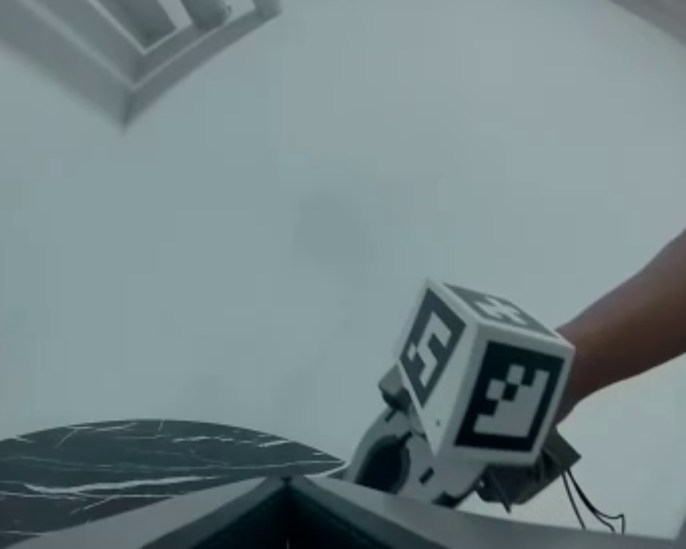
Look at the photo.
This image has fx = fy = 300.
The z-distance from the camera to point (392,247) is 0.850 m.
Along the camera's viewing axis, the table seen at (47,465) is 0.277 m out.
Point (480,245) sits 0.848 m from the camera.
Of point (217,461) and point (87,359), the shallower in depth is point (217,461).
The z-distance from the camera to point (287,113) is 0.888 m.
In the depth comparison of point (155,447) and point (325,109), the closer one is point (155,447).
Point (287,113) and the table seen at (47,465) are 1.045 m apart.
